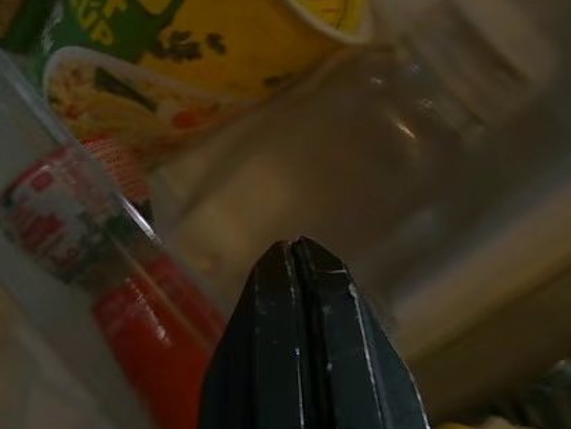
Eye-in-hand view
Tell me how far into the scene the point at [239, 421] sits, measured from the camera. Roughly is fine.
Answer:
7cm.
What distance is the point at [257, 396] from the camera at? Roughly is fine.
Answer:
7cm.
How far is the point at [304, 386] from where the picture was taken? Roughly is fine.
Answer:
7cm.
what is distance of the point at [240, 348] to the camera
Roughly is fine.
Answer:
8cm.
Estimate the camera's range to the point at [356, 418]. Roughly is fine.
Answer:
7cm.
